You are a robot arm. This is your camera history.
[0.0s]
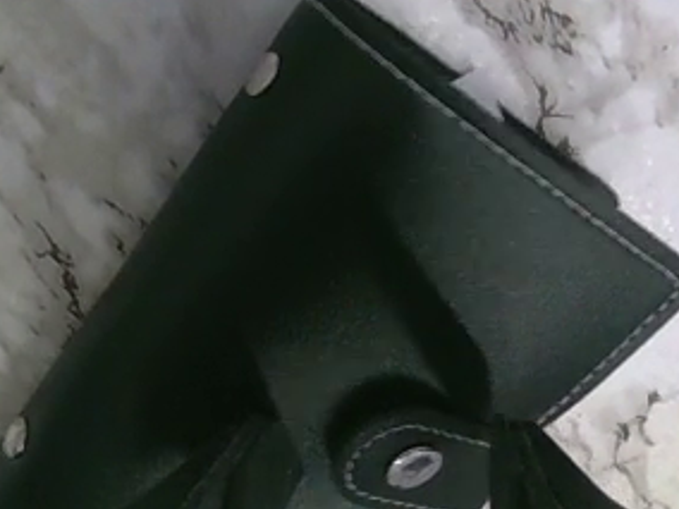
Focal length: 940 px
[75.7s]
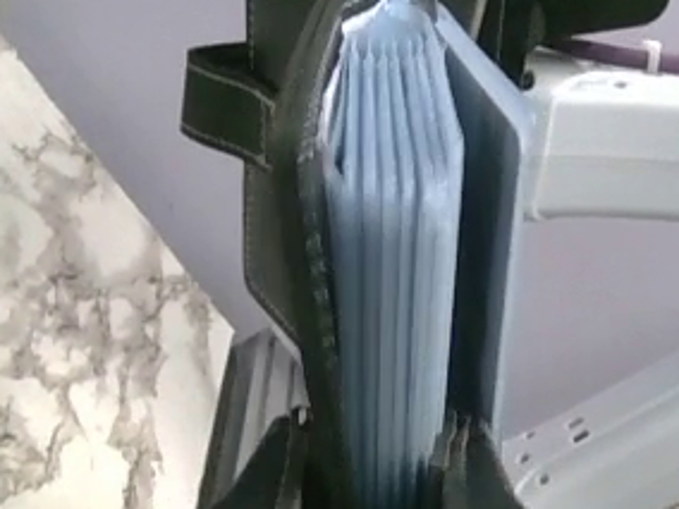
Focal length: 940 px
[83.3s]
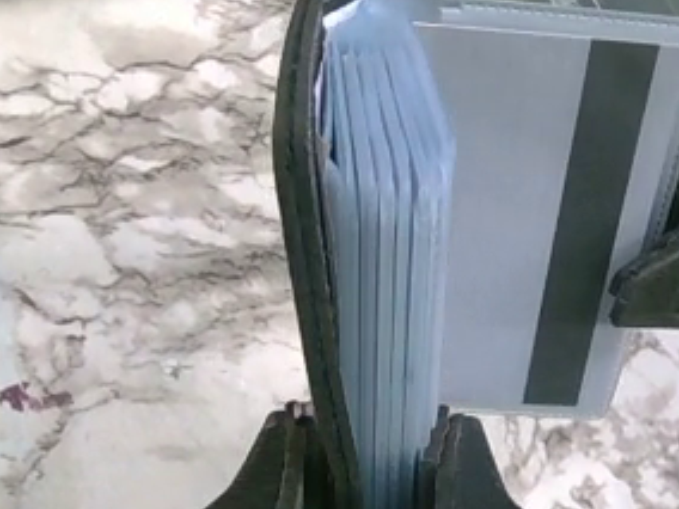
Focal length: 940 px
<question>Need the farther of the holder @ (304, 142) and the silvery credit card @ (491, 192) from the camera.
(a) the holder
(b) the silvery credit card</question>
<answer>(b)</answer>
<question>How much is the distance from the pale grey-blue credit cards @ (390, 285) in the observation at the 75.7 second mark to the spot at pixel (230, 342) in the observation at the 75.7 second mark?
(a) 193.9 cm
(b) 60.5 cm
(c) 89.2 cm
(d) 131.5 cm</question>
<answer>(b)</answer>
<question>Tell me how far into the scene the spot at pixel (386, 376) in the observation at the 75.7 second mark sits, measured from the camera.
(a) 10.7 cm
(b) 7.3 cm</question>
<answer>(a)</answer>
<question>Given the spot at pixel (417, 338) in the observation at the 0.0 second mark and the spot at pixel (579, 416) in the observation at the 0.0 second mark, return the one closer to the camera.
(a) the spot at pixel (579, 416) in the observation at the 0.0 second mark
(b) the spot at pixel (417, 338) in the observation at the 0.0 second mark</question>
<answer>(b)</answer>
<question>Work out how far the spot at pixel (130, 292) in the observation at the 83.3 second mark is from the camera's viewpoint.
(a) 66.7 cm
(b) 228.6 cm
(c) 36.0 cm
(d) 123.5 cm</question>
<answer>(c)</answer>
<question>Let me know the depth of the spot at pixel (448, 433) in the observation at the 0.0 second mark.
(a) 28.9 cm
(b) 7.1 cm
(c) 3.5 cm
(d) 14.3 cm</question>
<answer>(d)</answer>
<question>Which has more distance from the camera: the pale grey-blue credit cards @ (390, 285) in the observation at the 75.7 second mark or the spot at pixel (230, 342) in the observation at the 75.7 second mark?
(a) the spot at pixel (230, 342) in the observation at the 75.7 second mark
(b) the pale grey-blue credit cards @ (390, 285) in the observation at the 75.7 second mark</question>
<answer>(a)</answer>
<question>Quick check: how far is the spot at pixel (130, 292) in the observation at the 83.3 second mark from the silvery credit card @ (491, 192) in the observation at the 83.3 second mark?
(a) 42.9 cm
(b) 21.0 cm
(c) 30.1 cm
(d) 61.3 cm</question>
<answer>(b)</answer>
